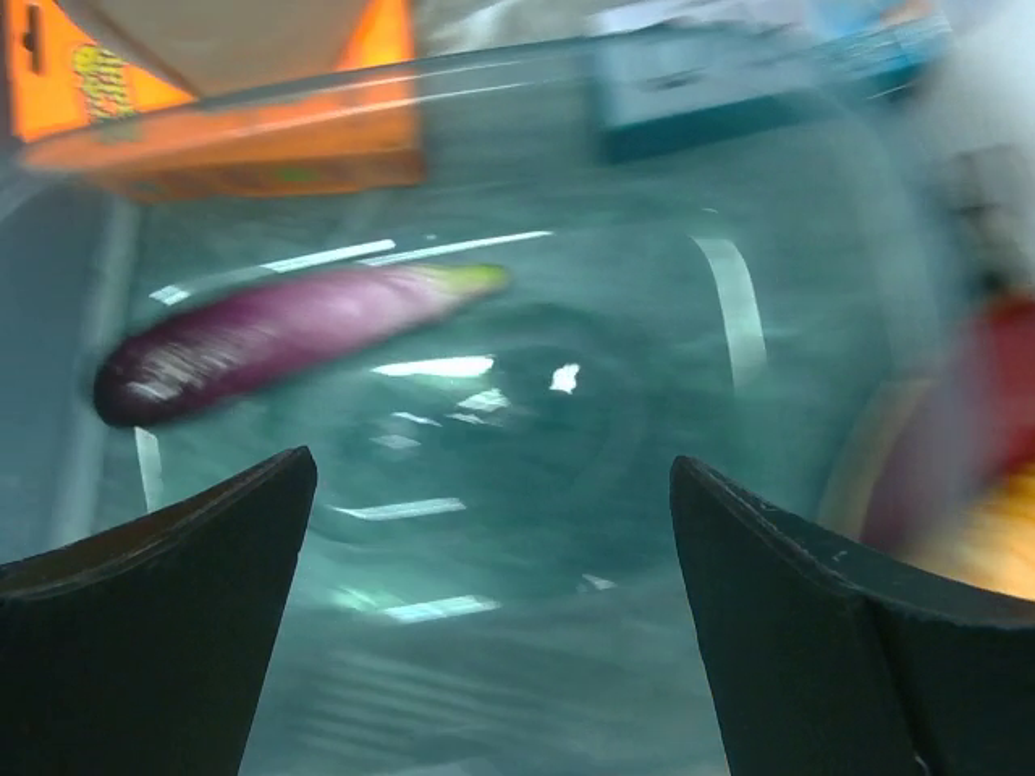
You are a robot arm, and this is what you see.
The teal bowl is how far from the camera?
The estimated depth of the teal bowl from the camera is 29.1 centimetres.
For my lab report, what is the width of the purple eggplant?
The purple eggplant has a width of 3.8 centimetres.
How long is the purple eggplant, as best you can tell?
The maximum extent of the purple eggplant is roughly 14.5 centimetres.
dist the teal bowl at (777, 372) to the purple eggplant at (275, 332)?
The direct distance between the teal bowl and the purple eggplant works out to 22.1 centimetres.
